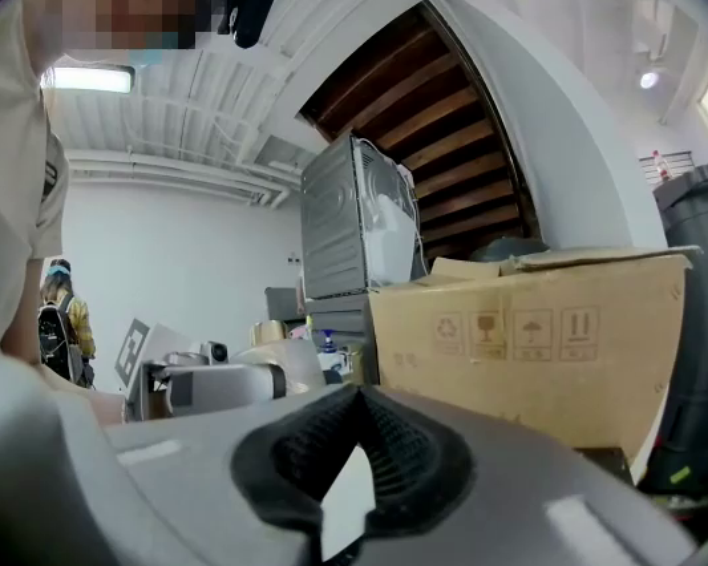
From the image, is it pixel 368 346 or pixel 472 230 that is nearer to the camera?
pixel 368 346

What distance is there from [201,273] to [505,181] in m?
3.083

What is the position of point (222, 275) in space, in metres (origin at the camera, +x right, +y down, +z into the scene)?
(-1.464, -0.084, 2.006)

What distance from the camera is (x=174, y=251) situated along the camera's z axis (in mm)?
1691

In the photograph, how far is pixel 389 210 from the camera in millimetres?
913

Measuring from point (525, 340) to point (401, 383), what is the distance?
9.65 inches

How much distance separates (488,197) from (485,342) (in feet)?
5.993

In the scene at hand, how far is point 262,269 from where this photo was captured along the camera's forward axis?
234.0 centimetres

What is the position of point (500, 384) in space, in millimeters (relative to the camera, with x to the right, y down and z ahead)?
(212, 148, 231)

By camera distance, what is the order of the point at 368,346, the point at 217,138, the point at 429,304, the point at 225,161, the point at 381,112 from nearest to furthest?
the point at 429,304 → the point at 368,346 → the point at 381,112 → the point at 217,138 → the point at 225,161

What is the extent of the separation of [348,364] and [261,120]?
185.9 centimetres

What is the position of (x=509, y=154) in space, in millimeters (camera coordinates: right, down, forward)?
(1183, -993, 1137)

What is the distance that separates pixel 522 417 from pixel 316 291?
0.946 meters

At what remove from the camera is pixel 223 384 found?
0.284 feet

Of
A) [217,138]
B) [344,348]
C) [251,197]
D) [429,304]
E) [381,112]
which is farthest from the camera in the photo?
[251,197]

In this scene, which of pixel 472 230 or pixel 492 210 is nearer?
pixel 492 210

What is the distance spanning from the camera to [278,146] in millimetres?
1817

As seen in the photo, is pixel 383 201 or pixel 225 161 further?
pixel 225 161

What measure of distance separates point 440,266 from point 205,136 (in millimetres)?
2424

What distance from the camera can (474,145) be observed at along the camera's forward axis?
47.89 inches

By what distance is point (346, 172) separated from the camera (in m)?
0.882

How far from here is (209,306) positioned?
1.857 m

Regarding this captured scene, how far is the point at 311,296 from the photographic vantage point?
3.494ft
